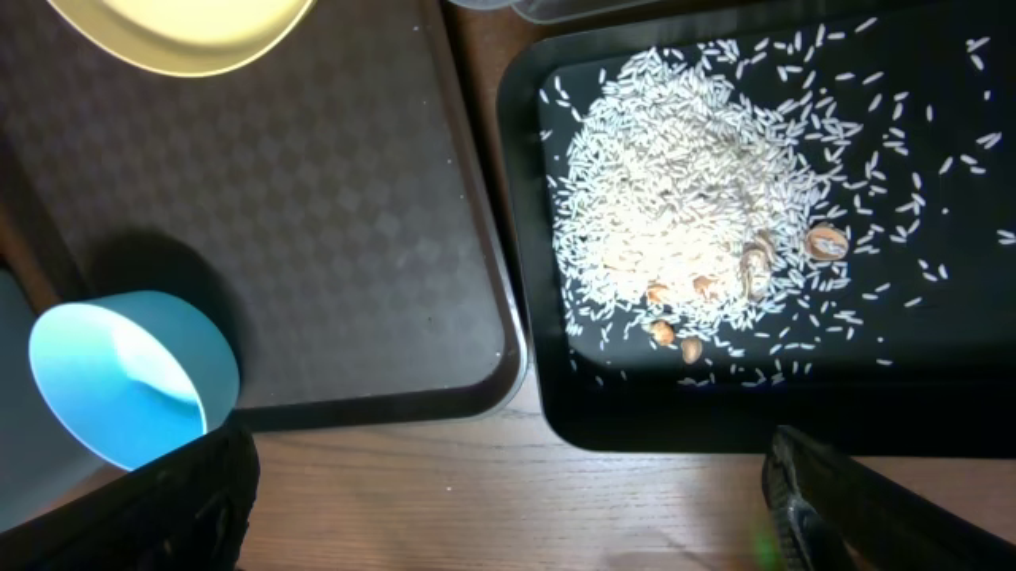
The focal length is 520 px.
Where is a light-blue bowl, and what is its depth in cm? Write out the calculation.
Position in the image: (135, 371)
Edges: (53, 409), (215, 328)
Size in the image = √((215 - 53)² + (409 - 328)²) = 181 px
Actual size ≈ 11.8 cm
Distance = focal length · actual size / size in the image = 520 · 11.8 / 181 = 33.9 cm
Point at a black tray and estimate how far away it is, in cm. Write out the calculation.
Position in the image: (923, 406)
Edges: (516, 229), (996, 229)
Size in the image = 996 - 516 = 480 px
Actual size ≈ 20.1 cm
Distance = focal length · actual size / size in the image = 520 · 20.1 / 480 = 21.8 cm
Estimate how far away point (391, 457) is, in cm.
33.9
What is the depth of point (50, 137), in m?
0.300
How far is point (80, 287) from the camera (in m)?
0.337
